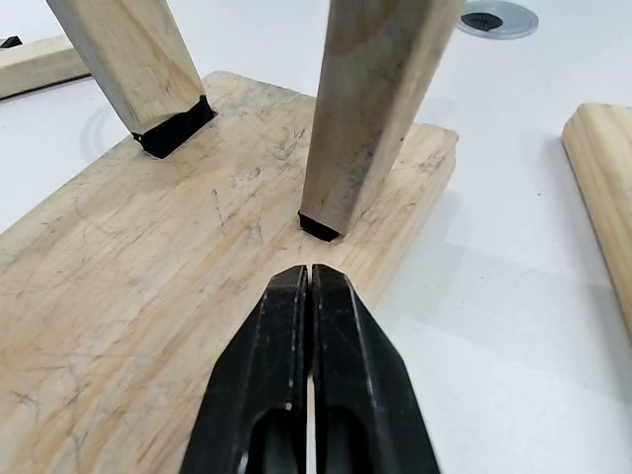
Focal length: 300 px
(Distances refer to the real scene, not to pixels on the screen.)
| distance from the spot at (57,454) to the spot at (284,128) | 0.141 m. |
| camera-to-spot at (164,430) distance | 0.082 m. |
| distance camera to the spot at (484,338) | 0.113 m. |
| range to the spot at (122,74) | 0.112 m. |
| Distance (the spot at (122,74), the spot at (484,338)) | 0.168 m. |
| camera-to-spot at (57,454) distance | 0.079 m. |
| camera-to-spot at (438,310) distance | 0.120 m. |
